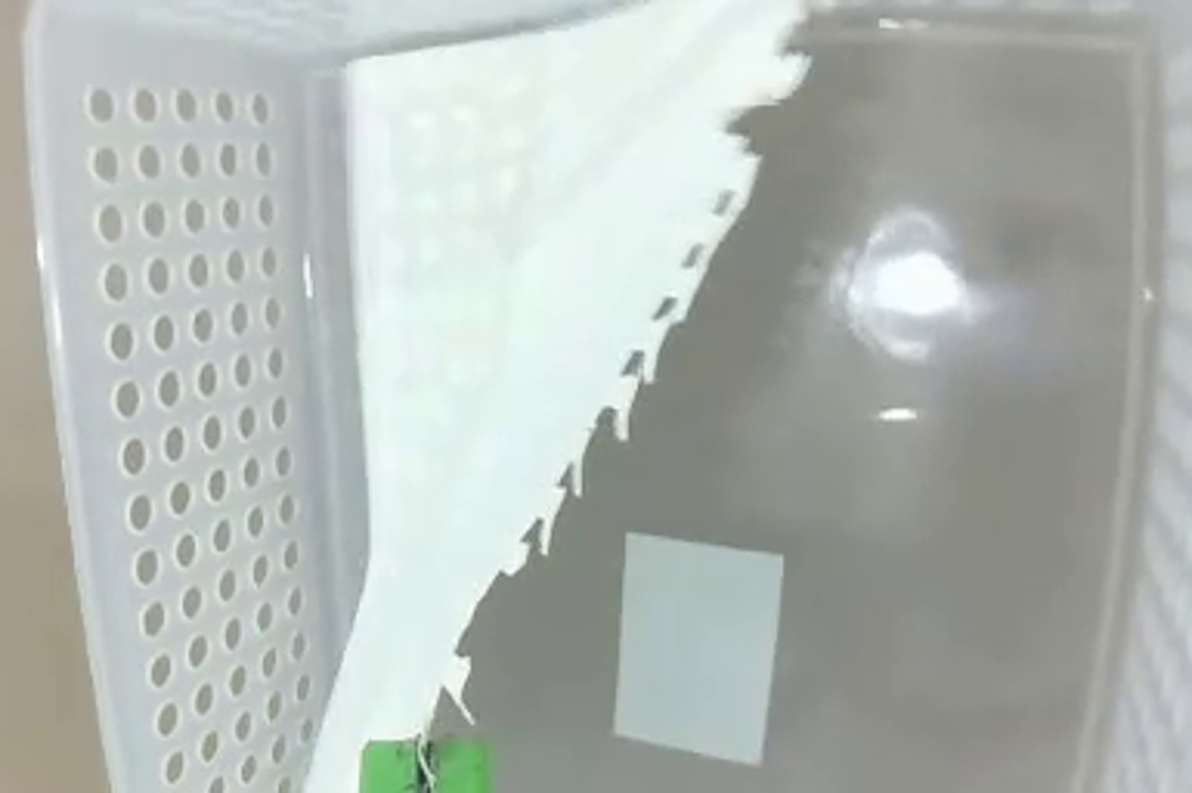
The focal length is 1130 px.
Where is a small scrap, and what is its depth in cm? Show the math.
Position in the image: (701, 645)
Endpoints: (620, 641), (774, 658)
Apparent span = sqrt((774 - 620)^2 + (658 - 641)^2) = 155 px
Physical span: about 3.5 cm
Depth = focal length * physical span / apparent span = 1130 * 3.5 / 155 = 25.5 cm
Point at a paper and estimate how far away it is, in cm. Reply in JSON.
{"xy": [524, 326], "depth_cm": 24.2}
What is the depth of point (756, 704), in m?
0.240
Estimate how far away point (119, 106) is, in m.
0.208
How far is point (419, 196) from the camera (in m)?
0.247
